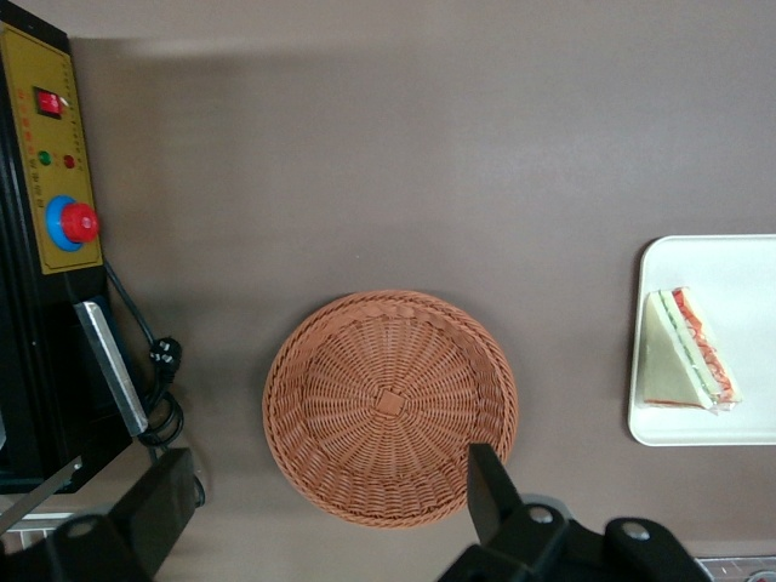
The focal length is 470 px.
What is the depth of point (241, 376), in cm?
58.8
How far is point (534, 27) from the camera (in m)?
0.515
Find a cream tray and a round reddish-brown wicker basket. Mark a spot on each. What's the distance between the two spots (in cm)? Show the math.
Cream tray: at (740, 260), depth ~ 55.9 cm
Round reddish-brown wicker basket: at (388, 406), depth ~ 57.7 cm
Difference across the image ~ 45.7 cm
Depth difference = 57.7 - 55.9 = 1.8 cm
Straight-line distance = sqrt(difference across the image**2 + depth difference**2) = sqrt(45.7**2 + 1.8**2) = 45.7 cm
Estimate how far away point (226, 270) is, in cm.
56.5
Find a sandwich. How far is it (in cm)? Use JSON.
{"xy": [690, 349], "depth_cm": 51.6}
